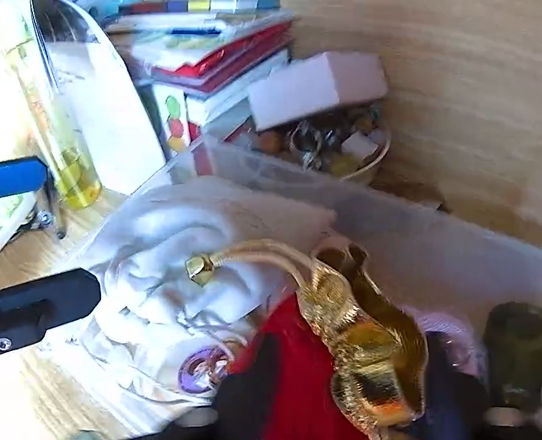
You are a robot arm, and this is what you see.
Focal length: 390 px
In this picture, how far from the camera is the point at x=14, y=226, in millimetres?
343
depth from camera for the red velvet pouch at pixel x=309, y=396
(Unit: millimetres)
115
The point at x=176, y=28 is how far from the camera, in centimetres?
25.0
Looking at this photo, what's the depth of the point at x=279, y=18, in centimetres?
25.7
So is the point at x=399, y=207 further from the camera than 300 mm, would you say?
no
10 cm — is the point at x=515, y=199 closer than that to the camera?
no
